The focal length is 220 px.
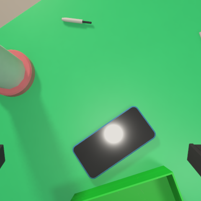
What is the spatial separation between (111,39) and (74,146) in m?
0.212

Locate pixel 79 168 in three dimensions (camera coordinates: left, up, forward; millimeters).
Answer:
(38, -123, 401)

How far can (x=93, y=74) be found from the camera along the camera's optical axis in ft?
1.387

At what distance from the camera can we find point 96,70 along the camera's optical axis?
42.4 centimetres

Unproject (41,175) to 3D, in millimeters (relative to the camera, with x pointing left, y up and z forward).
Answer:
(108, -137, 404)

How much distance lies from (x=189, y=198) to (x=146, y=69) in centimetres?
23.5

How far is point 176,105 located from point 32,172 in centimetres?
28.9

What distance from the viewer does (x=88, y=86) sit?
42.0cm

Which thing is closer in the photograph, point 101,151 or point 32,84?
point 101,151

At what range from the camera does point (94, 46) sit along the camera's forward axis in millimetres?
430

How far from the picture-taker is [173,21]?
1.402 feet

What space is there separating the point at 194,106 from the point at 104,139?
0.559 ft

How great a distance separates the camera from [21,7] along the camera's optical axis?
1.425 meters

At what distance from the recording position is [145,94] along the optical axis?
16.23 inches

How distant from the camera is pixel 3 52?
1.077 ft
